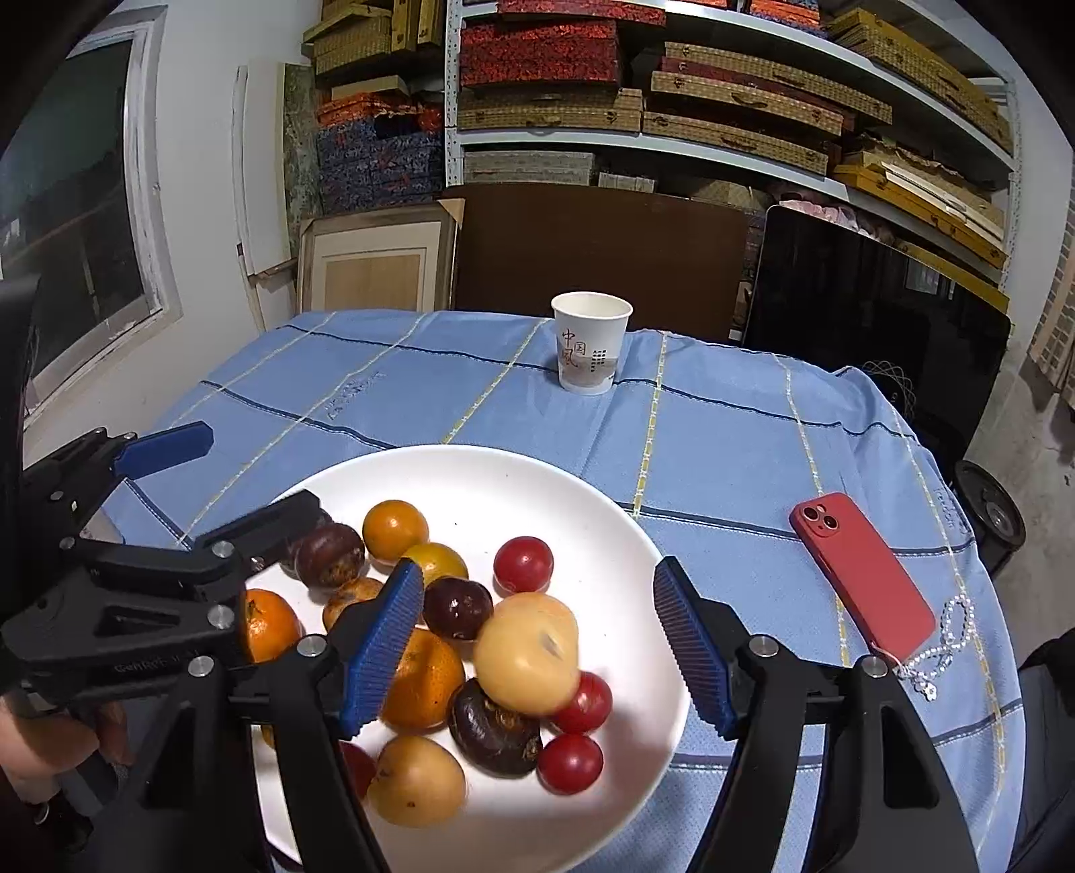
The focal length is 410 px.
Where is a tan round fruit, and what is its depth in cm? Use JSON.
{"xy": [528, 647], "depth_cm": 13.5}
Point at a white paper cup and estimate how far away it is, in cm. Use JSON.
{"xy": [591, 322], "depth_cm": 33.3}
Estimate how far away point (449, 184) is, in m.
1.06
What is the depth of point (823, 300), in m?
0.86
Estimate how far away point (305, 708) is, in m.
0.05
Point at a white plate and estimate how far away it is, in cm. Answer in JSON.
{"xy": [479, 498], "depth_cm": 26.0}
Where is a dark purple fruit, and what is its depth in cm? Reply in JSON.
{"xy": [457, 610], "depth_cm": 16.1}
